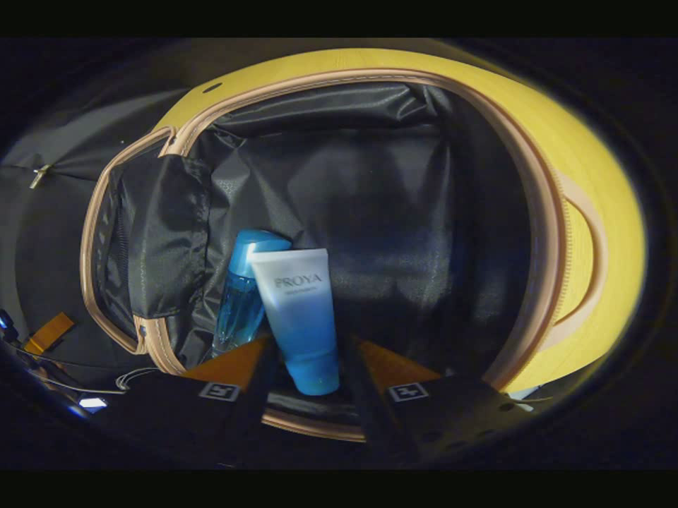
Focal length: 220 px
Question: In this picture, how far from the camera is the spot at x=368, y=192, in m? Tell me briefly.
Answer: Seen from the camera, the spot at x=368, y=192 lies at a depth of 0.160 metres.

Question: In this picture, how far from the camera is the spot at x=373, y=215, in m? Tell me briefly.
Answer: Seen from the camera, the spot at x=373, y=215 lies at a depth of 0.158 metres.

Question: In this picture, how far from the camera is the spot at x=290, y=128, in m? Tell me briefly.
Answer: Seen from the camera, the spot at x=290, y=128 lies at a depth of 0.170 metres.

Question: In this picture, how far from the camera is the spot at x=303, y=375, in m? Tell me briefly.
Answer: Seen from the camera, the spot at x=303, y=375 lies at a depth of 0.124 metres.

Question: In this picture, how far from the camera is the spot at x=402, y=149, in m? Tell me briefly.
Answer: Seen from the camera, the spot at x=402, y=149 lies at a depth of 0.154 metres.

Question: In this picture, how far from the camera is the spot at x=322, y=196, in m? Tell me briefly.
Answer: Seen from the camera, the spot at x=322, y=196 lies at a depth of 0.166 metres.

